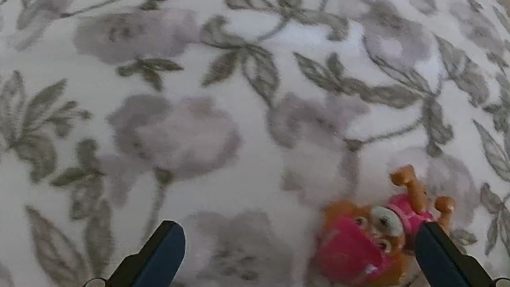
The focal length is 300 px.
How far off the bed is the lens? ~13.9 centimeters
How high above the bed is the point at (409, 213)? ~2.2 centimeters
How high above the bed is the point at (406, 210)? ~2.2 centimeters
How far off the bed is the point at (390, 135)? ~0.0 centimeters
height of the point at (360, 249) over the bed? ~3.3 centimeters
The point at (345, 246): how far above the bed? ~2.9 centimeters
